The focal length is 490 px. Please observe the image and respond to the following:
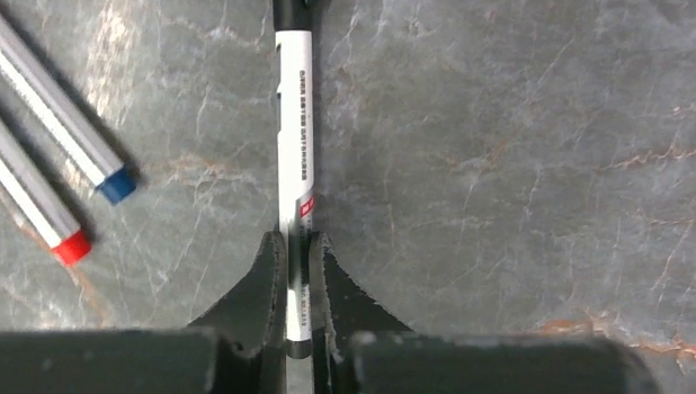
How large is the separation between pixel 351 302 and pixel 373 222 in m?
0.068

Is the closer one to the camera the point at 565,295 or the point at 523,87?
the point at 523,87

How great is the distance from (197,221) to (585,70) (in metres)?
0.126

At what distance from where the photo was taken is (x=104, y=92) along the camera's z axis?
0.136 meters

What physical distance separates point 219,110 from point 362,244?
0.061 metres

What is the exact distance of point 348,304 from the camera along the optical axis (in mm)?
87

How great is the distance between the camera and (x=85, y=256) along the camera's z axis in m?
0.148

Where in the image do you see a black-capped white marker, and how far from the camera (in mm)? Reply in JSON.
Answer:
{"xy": [293, 83], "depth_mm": 132}

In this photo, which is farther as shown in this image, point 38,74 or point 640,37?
point 640,37

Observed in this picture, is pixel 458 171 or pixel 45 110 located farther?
pixel 458 171

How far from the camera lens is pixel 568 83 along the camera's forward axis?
0.495 feet

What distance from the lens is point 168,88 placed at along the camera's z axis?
137mm

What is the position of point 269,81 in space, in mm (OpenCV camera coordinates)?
(-23, -34, 140)

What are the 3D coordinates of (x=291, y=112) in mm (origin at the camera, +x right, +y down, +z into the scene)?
(-16, -24, 134)

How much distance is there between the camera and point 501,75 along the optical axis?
148mm

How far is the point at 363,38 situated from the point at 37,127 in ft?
0.326

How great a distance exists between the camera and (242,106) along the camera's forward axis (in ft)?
0.464

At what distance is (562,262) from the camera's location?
0.167m
